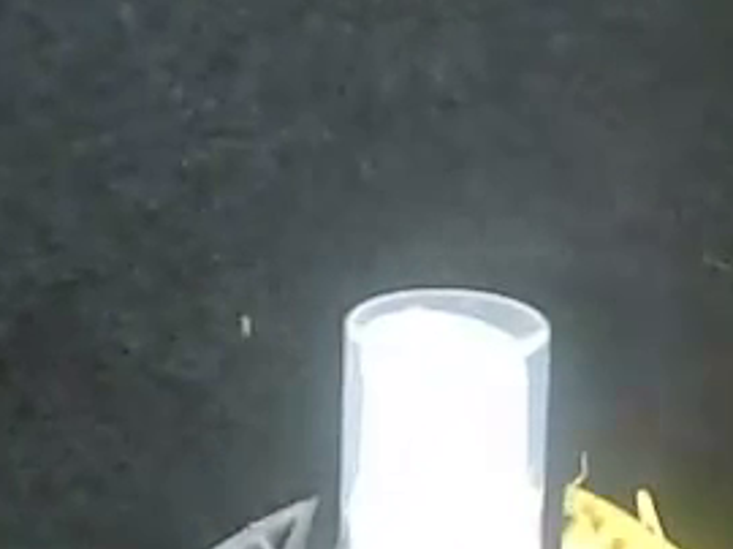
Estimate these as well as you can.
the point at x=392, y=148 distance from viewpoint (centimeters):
11.9
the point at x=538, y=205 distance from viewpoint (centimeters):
12.0
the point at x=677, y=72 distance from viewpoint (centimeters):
11.4
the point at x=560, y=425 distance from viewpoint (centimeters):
13.0
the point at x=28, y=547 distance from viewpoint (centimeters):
14.1
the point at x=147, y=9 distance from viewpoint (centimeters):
11.6
